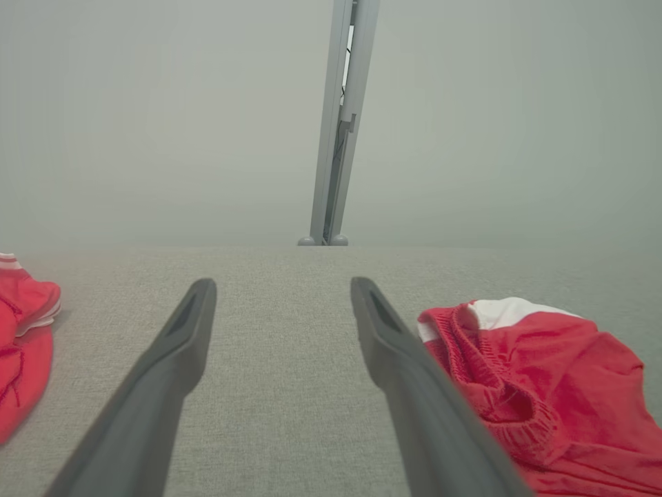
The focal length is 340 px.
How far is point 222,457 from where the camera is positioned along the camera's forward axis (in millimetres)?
209

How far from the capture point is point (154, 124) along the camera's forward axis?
579mm

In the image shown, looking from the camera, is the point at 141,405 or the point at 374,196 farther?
the point at 374,196

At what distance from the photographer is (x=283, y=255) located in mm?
433

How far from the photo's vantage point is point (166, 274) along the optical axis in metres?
0.365

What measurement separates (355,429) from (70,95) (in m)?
0.667

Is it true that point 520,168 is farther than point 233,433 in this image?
Yes

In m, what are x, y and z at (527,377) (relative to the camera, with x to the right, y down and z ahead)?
(0.137, 0.091, 0.258)

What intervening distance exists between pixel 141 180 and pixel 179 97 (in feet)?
0.591

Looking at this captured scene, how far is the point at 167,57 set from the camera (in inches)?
20.86

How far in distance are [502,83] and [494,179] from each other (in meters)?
0.197

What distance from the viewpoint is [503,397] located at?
23.2 cm

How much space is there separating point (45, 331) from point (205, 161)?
441mm

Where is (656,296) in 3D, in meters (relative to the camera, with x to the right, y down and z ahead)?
(0.411, 0.060, 0.469)

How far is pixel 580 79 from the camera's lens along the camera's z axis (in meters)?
0.698

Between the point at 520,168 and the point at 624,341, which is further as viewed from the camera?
the point at 520,168

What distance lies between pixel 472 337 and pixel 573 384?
0.223 ft

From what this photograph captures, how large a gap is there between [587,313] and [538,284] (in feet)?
0.200

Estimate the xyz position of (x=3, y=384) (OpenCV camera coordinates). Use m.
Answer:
(-0.225, 0.095, 0.205)

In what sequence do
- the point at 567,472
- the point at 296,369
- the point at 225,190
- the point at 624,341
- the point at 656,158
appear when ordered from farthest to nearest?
the point at 656,158, the point at 225,190, the point at 624,341, the point at 296,369, the point at 567,472

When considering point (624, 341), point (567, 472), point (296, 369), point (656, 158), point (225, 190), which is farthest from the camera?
point (656, 158)

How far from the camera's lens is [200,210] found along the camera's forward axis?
0.683 m

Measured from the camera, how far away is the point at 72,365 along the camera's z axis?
0.800 feet
